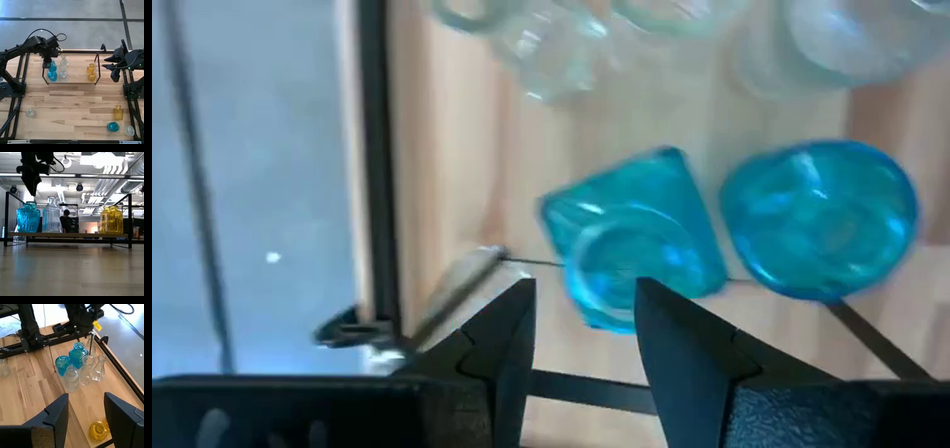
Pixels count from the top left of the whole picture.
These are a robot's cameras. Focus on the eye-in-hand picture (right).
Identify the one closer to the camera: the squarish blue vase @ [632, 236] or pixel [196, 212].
the squarish blue vase @ [632, 236]
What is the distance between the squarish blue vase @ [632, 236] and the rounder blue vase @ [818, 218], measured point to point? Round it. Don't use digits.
seven centimetres
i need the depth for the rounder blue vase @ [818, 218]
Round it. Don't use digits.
fifteen centimetres
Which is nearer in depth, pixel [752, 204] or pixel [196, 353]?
pixel [752, 204]
